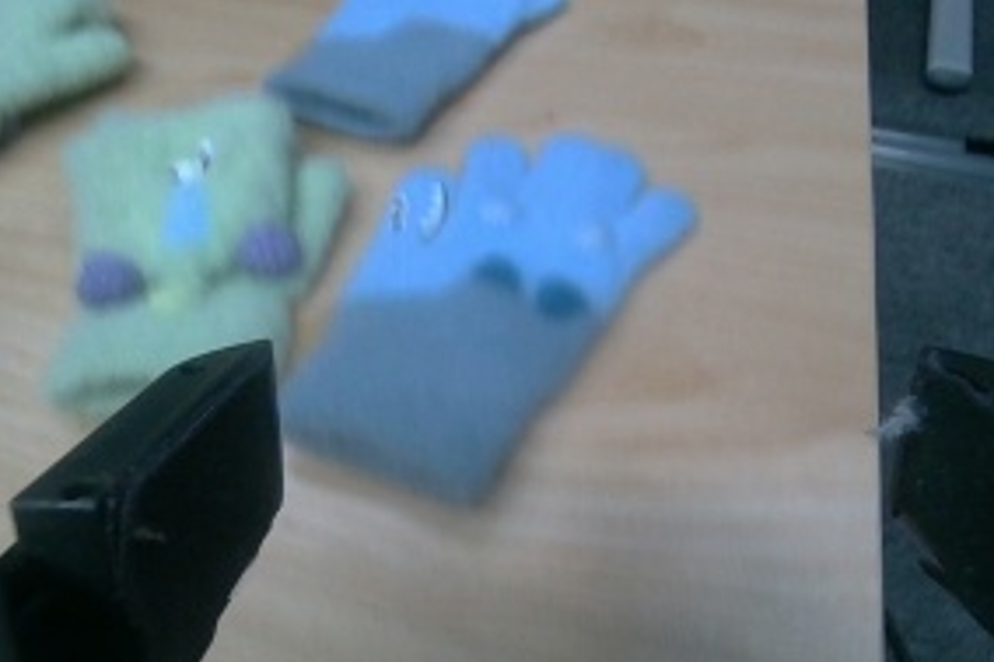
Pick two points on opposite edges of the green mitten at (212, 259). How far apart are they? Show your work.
Physical size ≈ 6.5 cm
Opposite edges: (77, 247), (317, 269)
Apparent size = √((317 - 77)² + (269 - 247)²) = 241 px
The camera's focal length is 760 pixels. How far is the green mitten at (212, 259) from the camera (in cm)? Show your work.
Distance = focal length · physical size / apparent size = 760 · 6.5 / 241 = 20.5 cm
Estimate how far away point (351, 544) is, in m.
0.175
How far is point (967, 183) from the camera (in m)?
1.135
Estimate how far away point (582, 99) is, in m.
0.274
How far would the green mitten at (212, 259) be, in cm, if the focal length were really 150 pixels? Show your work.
Distance = focal length · physical size / apparent size = 150 · 6.5 / 241 = 4.0 cm
